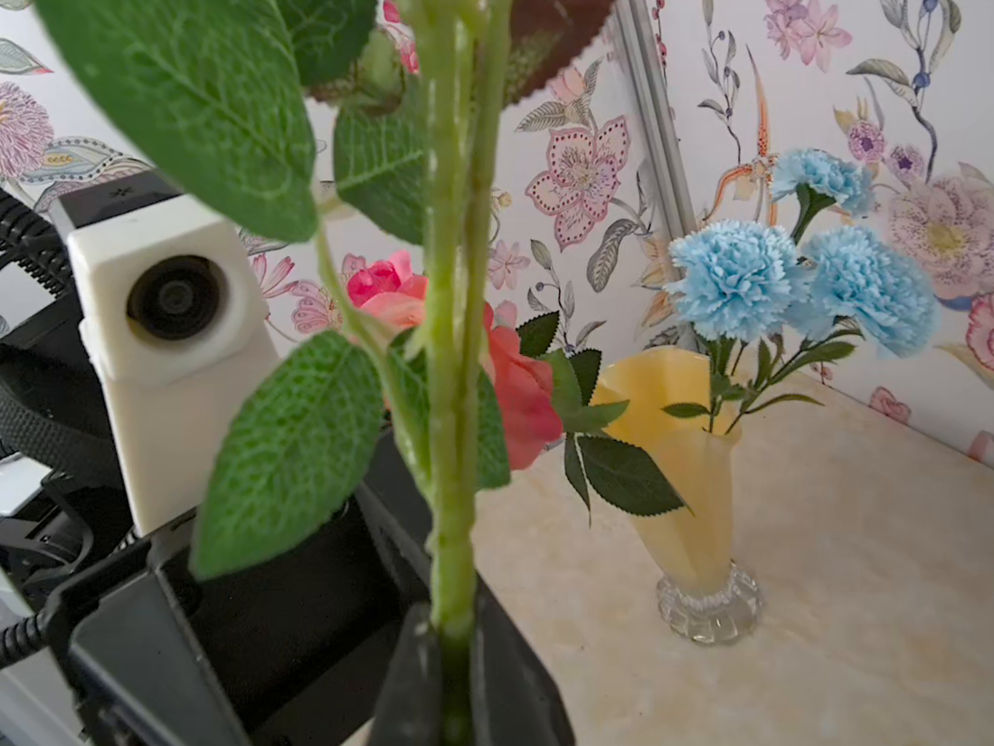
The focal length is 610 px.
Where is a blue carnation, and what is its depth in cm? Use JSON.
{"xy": [740, 284], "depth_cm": 32.3}
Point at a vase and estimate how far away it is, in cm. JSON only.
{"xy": [710, 597], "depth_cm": 56.8}
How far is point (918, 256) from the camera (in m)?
0.560
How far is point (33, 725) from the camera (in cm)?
38.3
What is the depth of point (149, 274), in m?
0.123
